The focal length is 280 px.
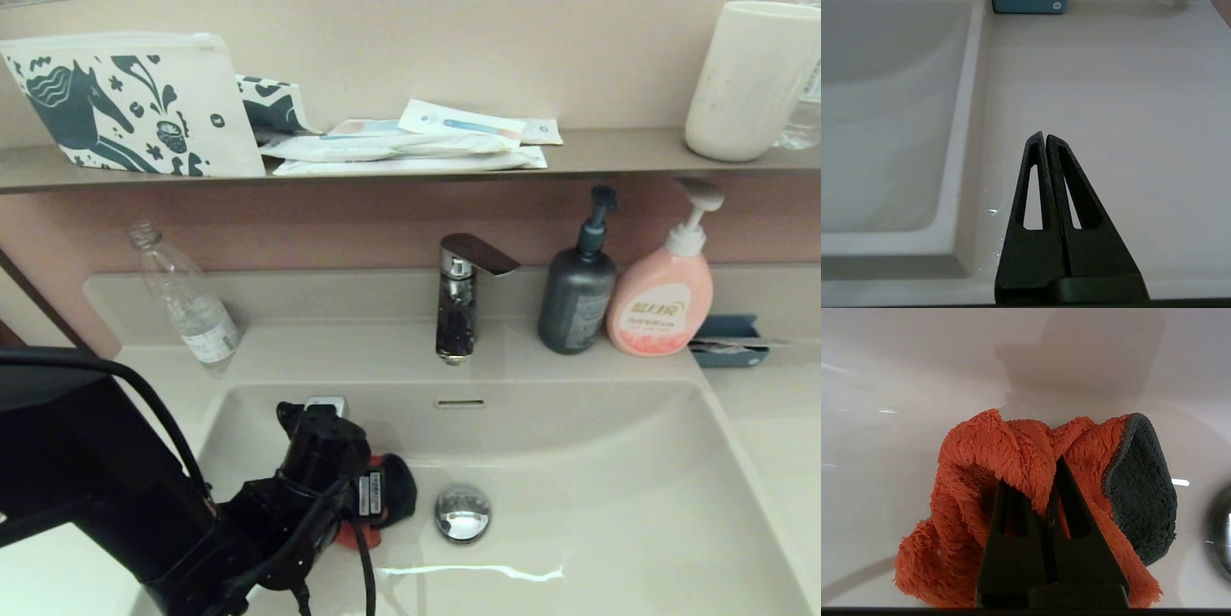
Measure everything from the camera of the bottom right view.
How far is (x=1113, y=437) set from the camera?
13.3cm

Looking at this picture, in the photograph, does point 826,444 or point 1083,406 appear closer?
point 826,444

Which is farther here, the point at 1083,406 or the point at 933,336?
the point at 1083,406

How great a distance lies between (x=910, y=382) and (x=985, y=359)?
0.04 m

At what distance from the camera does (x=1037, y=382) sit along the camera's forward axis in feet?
0.55

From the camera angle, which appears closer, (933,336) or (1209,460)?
(933,336)

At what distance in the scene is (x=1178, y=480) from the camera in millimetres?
181

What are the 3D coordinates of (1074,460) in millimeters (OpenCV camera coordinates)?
(22, -1, 132)

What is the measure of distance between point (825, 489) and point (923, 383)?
7.6 centimetres

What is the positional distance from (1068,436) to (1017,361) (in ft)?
0.19

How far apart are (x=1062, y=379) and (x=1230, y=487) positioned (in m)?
0.12

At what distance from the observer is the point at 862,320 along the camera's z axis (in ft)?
0.41

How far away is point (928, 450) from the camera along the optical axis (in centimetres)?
15.8

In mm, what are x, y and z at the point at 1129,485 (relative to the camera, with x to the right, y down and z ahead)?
(50, 11, 138)

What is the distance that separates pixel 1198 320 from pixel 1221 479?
95 millimetres

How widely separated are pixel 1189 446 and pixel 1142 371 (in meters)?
0.06

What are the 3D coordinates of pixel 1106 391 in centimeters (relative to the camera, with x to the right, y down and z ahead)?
(4.9, -4.3, 17.5)

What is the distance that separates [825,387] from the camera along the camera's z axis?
0.14 meters

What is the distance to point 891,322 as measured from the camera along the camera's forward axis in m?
0.13

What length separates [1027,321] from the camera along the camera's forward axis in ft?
0.44

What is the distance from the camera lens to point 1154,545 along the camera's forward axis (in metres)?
0.14
